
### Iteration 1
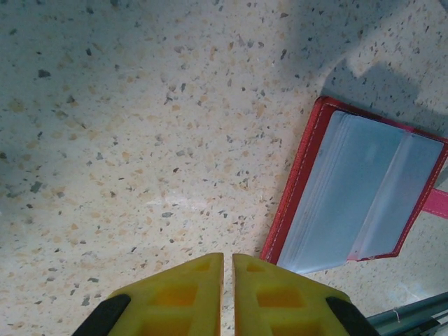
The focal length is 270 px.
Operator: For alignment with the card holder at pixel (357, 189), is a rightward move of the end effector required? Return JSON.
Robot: {"estimate": true}

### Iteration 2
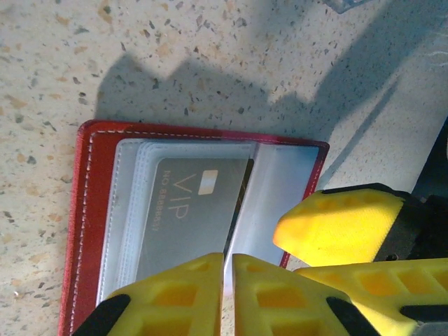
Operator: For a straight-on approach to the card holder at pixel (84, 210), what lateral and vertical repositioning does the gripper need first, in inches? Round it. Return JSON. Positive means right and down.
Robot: {"right_in": -2, "down_in": -1}
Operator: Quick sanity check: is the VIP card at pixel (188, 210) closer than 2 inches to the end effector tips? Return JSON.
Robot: {"estimate": true}

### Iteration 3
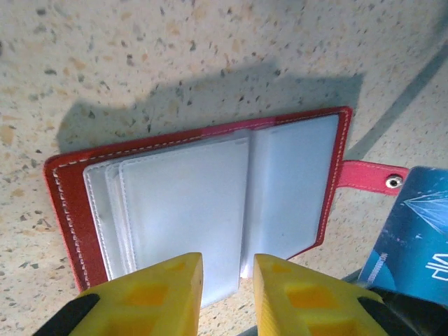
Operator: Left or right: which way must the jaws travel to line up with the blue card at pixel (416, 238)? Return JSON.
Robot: {"estimate": "right"}

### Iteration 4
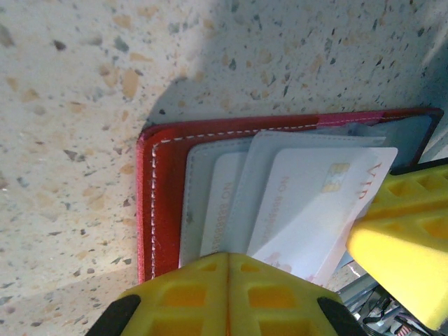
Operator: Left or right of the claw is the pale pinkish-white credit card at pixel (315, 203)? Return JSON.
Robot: {"estimate": "right"}
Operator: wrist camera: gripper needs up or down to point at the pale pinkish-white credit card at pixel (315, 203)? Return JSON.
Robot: {"estimate": "up"}

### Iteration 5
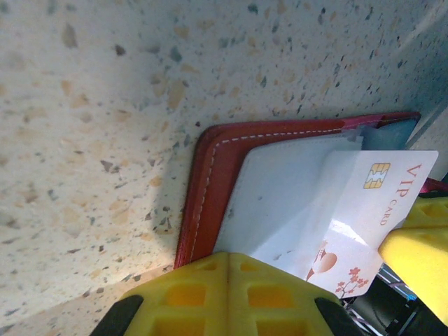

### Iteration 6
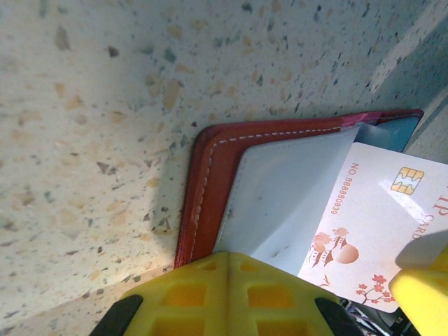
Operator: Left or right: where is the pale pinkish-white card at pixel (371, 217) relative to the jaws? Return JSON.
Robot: {"estimate": "right"}
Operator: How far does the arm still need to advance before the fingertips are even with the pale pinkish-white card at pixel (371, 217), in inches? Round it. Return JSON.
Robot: {"estimate_in": 1}
